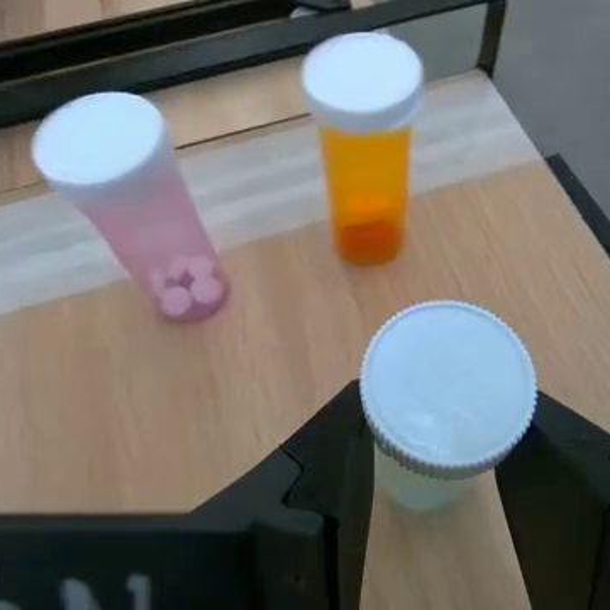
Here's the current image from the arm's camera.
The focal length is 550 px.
**Taking the pink bottle at (104, 143) as the fixed target, in which direction, right or left, must the small orange bottle at (363, 66) travel within the frame?**
left

**In the wrist camera image, does the white cap at (449, 388) need to be moved right or left to be at the pink bottle at (104, 143)?**
left

**Is the white cap at (449, 388) too big across to fit between gripper fingers set to 1 cm?**
yes

